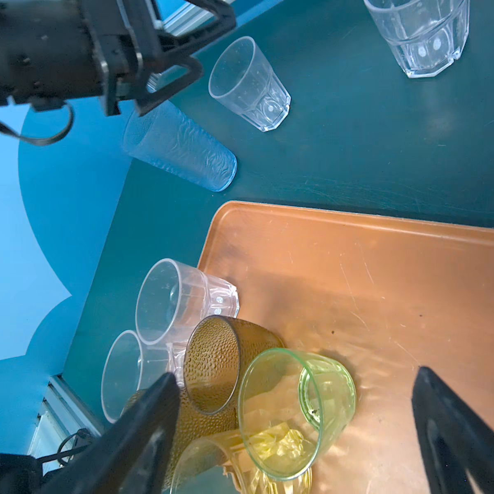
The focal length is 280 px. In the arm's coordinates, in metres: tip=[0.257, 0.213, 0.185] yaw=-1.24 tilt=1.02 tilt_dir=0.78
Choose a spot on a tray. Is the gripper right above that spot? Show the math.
Tray: pixel (446, 298)
Where the gripper would land: (408, 367)
Offset right in the image ≈ 0.037 m
Offset up in the image ≈ 0.046 m
Image right, in the arm's axes = (cos(yaw), sin(yaw)) = (cos(-1.24), sin(-1.24)) = (0.325, -0.946)
Image up, in the arm's axes = (-sin(yaw), cos(yaw)) = (0.946, 0.325)
Move = offset right × image right + offset up × image up = 0.037 × (0.325, -0.946) + 0.046 × (0.946, 0.325) = (0.056, -0.020) m
Target = tip + move = (0.257, 0.213) + (0.056, -0.020) = (0.313, 0.193) m
Distance to move = √(0.056² + (-0.020)²) = 0.059 m
Lined up (within 0.02 m)? 0.059 ≥ 0.02, so no
